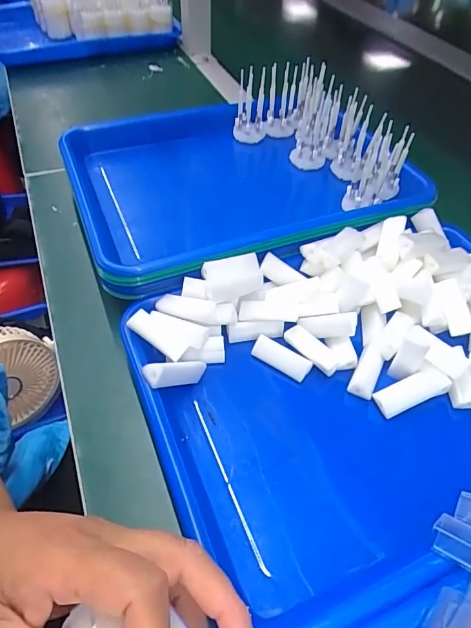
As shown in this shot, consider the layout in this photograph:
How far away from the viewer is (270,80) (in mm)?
470

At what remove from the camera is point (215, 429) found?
0.30 m

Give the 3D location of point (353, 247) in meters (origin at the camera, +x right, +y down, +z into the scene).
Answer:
(0.099, -0.056, 0.363)

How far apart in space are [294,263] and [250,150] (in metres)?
0.21

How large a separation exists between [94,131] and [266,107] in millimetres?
207

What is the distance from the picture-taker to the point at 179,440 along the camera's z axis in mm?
296

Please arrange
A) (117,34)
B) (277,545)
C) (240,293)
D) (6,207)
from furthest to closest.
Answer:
(6,207), (117,34), (240,293), (277,545)

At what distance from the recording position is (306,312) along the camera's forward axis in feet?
1.15

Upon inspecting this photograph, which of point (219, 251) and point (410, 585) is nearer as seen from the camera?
point (410, 585)

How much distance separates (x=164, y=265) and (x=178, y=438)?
0.13 metres

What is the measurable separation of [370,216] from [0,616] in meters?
0.38

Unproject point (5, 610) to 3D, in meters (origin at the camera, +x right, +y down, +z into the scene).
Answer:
(-0.086, 0.111, 0.161)

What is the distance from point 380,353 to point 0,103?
1.03 meters

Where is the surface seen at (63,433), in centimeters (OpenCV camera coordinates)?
(-18.4, 12.8, 46.3)

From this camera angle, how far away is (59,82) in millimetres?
638

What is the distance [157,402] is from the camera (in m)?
0.29

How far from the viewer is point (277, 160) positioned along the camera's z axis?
0.50 meters

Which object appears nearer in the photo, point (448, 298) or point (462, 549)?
point (462, 549)

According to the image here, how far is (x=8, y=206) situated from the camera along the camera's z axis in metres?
0.95

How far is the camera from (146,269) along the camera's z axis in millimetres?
334

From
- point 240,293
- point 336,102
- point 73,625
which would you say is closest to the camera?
point 73,625

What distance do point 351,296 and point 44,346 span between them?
446mm

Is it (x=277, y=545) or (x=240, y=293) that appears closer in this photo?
(x=277, y=545)
